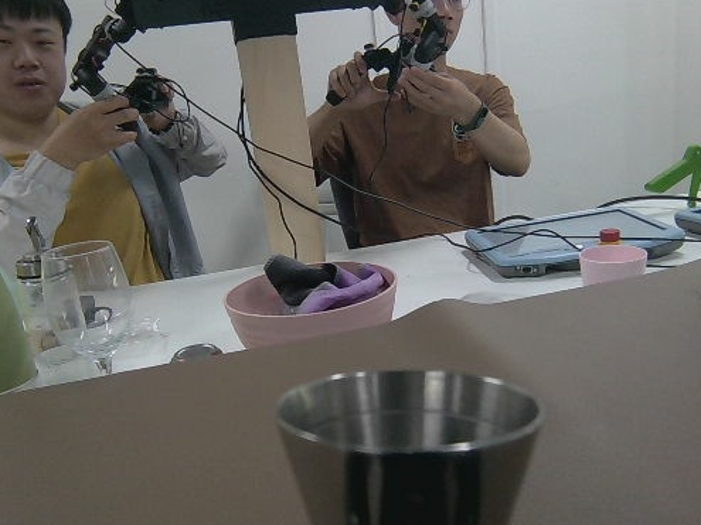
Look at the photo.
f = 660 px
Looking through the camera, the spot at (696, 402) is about 16 inches away.
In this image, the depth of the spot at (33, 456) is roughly 17 inches.
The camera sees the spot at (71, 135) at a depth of 42 inches.
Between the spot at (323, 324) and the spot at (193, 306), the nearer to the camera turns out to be the spot at (323, 324).
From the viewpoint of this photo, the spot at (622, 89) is 105 inches away.
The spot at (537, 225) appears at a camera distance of 46 inches.
